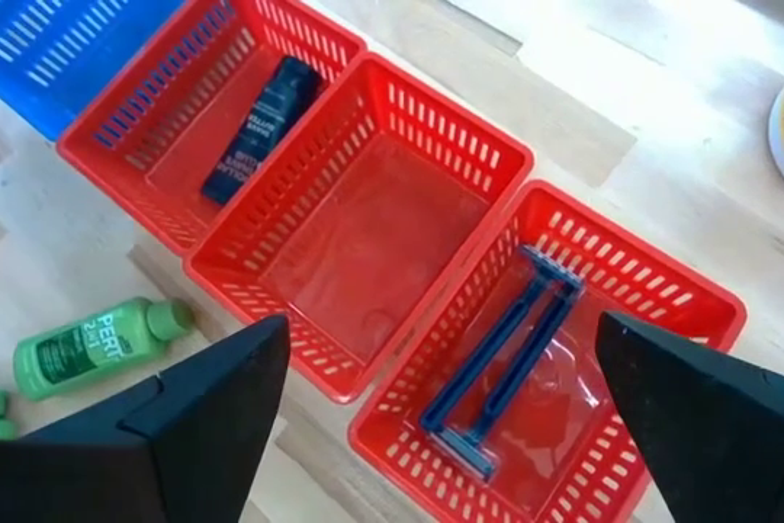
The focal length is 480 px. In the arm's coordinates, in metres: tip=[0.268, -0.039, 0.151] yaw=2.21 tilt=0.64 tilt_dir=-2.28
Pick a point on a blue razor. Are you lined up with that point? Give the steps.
Blue razor: at (532, 345)
Where the gripper would land if lowered straight down: (475, 368)
Offset right in the picture ≈ 0.031 m
Offset up in the picture ≈ 0.013 m
Picture right, in the arm's axes = (cos(yaw), sin(yaw)) = (cos(2.21), sin(2.21)) = (-0.597, 0.803)
Picture up, in the arm's axes = (-sin(yaw), cos(yaw)) = (-0.803, -0.597)
Move = offset right · picture right + offset up · picture up = 0.031 · (-0.597, 0.803) + 0.013 · (-0.803, -0.597) = (-0.029, 0.017) m
Goal = tip + move = (0.268, -0.039) + (-0.029, 0.017) = (0.239, -0.022) m
Distance to move = √((-0.029)² + 0.017²) = 0.034 m
Lined up (within 0.02 m)? 0.034 ≥ 0.02, so no
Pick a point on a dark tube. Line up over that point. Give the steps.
Dark tube: at (257, 124)
Where the gripper would land if lowered straight down: (475, 368)
Offset right in the picture ≈ -0.130 m
Offset up in the picture ≈ 0.147 m
Picture right, in the arm's axes = (cos(yaw), sin(yaw)) = (cos(2.21), sin(2.21)) = (-0.597, 0.803)
Picture up, in the arm's axes = (-sin(yaw), cos(yaw)) = (-0.803, -0.597)
Move = offset right · picture right + offset up · picture up = -0.130 · (-0.597, 0.803) + 0.147 · (-0.803, -0.597) = (-0.040, -0.192) m
Goal = tip + move = (0.268, -0.039) + (-0.040, -0.192) = (0.228, -0.231) m
Distance to move = √((-0.040)² + (-0.192)²) = 0.196 m
Lined up already (within 0.02 m)? 0.196 ≥ 0.02, so no
